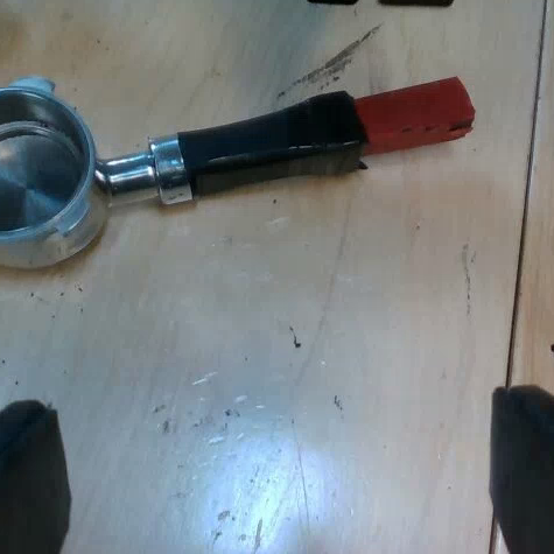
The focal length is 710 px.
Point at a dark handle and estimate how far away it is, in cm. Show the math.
Position in the image: (314, 137)
Opposite edges: (186, 170), (362, 126)
Span in the image = √((362 - 186)² + (170 - 126)²) = 181 px
Actual span ≈ 7.0 cm
Depth = focal length × actual span / span in the image = 710 × 7.0 / 181 = 27.5 cm
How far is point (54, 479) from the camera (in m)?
0.113
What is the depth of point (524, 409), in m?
0.107
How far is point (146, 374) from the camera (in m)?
0.259
